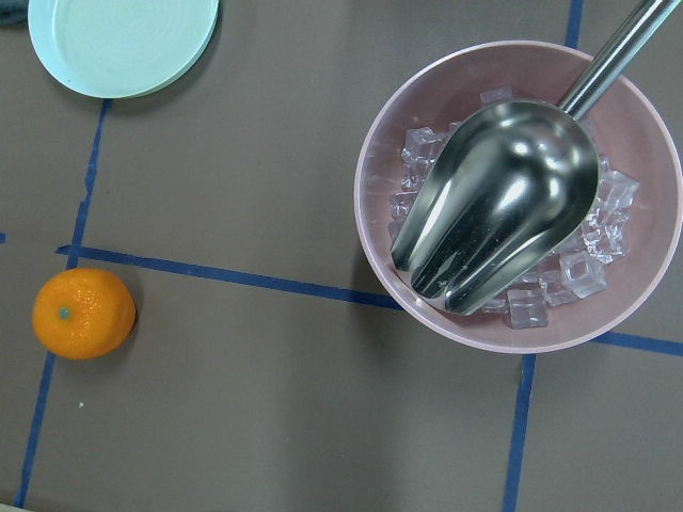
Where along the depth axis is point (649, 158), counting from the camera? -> 32.3 centimetres
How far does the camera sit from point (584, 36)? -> 41.1 centimetres
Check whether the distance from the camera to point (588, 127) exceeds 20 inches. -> no
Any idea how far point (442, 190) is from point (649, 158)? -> 13.7 centimetres
